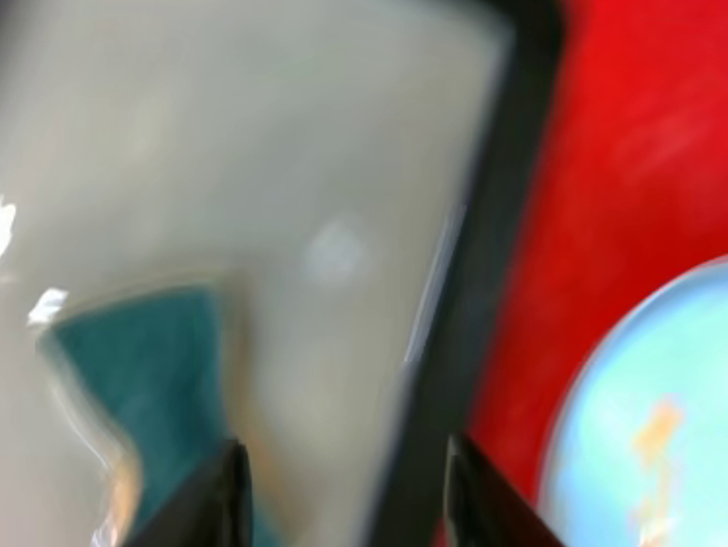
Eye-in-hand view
How long would a straight line from point (221,303) to point (621,309) be, in mm? Tell me briefly.
148 mm

How long would a straight line from point (695,350) to point (590,366) be, in mm? Tell me briefly.
45 mm

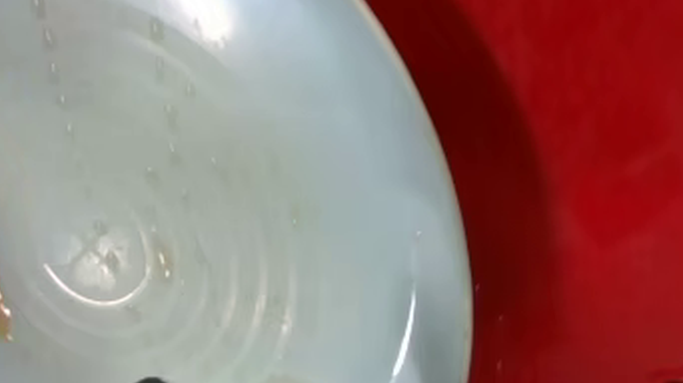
How long would a straight line from point (510,266) to point (594,70) be, in mm? Tell me briefly.
42 mm

How long would a straight line from point (672,288) to point (668,374) be, in mm? Tell me briefly.
19 mm

